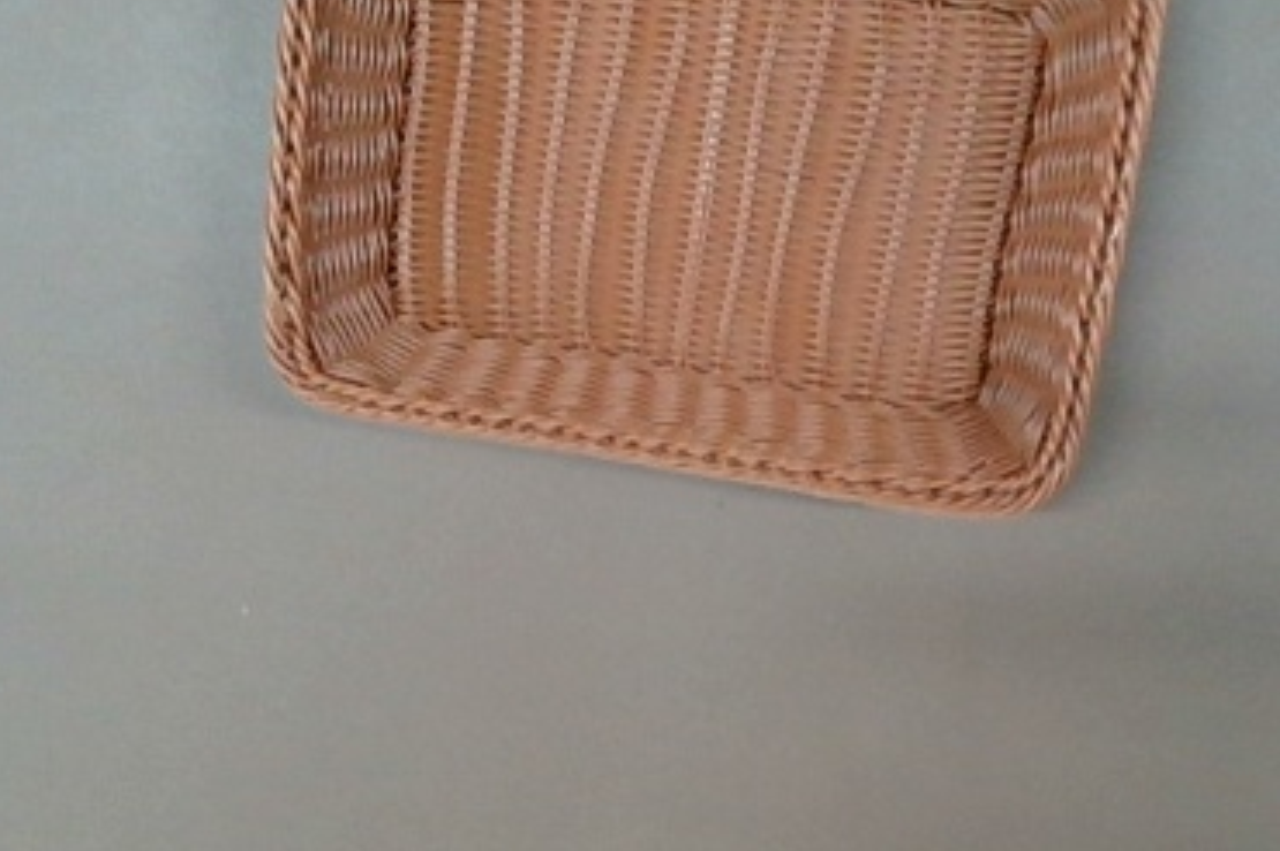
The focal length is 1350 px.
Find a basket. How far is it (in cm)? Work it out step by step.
Location: (704, 153)
Edges: (279, 81), (1125, 225)
Size in the image = sqrt((1125 - 279)^2 + (225 - 81)^2) = 858 px
Real size ≈ 34.6 cm
Depth = focal length * real size / size in the image = 1350 * 34.6 / 858 = 54.4 cm
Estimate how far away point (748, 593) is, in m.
0.640
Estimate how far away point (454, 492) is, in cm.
63.4
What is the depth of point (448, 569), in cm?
64.2
